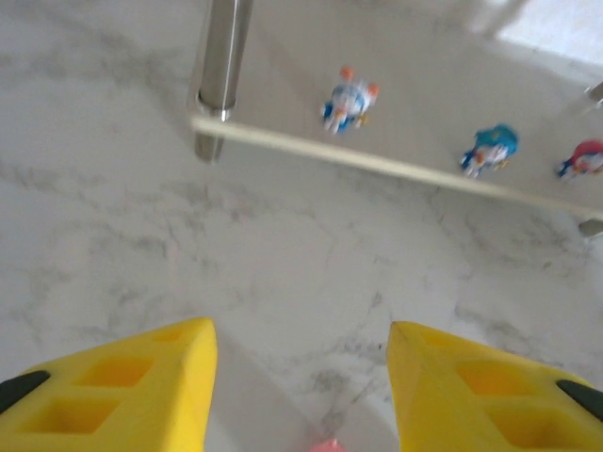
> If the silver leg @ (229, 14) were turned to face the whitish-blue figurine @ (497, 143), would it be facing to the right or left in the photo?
right
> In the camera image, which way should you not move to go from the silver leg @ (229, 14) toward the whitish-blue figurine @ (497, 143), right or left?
left
